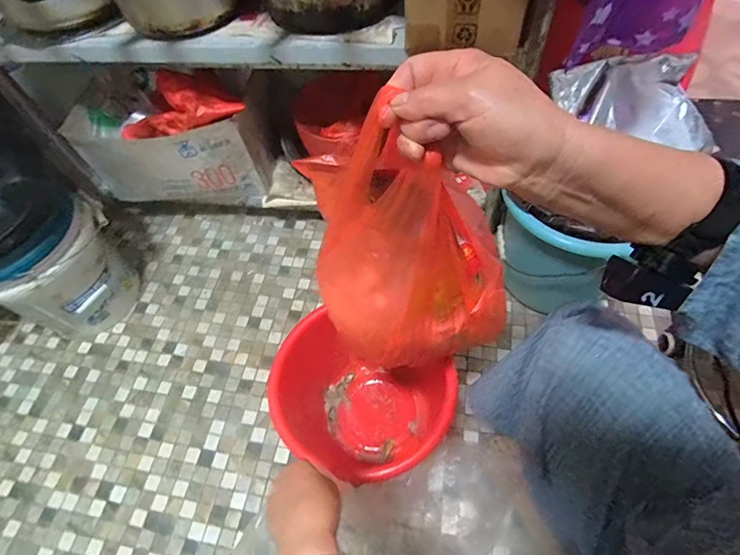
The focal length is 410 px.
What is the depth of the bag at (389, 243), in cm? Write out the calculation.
Endpoints: (383, 86), (470, 349)
Actual size: about 26.3 cm
Size in pixels = sqrt((470 - 383)^2 + (349 - 86)^2) = 277 px
Depth = focal length * actual size / size in pixels = 410 * 26.3 / 277 = 38.9 cm
